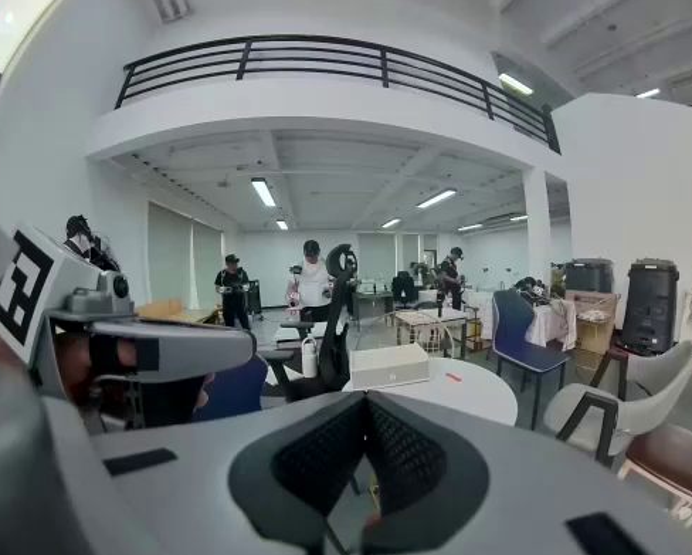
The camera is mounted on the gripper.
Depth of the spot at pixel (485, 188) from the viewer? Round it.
Roughly 3.6 metres.
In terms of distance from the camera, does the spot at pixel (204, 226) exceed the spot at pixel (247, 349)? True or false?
True.
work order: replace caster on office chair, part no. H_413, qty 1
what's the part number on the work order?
H_413
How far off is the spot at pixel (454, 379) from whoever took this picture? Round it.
Roughly 0.6 metres.
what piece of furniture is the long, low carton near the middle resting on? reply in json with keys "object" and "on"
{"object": "carton", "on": "round white table"}
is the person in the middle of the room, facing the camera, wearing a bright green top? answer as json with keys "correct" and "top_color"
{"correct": false, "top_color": "white"}
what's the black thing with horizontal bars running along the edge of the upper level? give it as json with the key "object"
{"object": "railing"}
